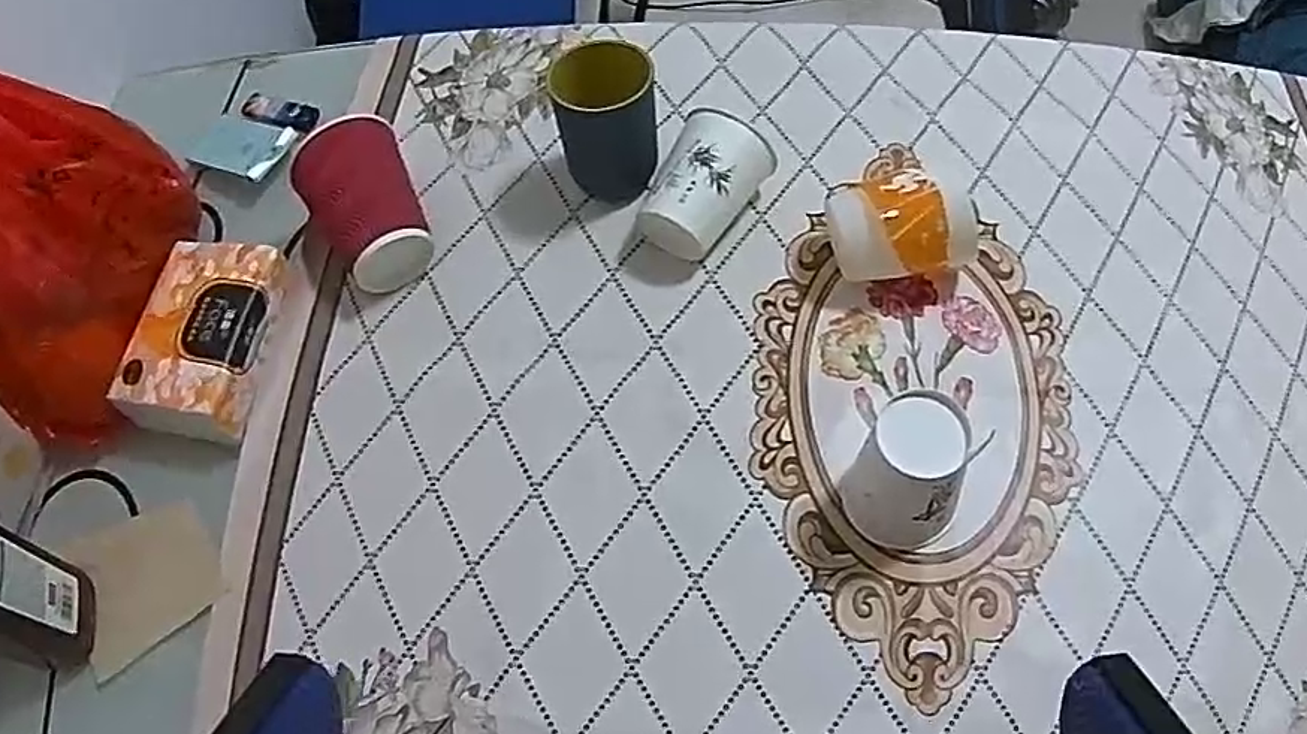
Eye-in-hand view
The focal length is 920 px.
The dark green cup: how wide, in m?
0.066

how far is it the red bag at (x=20, y=214) to the orange box at (x=186, y=375)
[m]
0.175

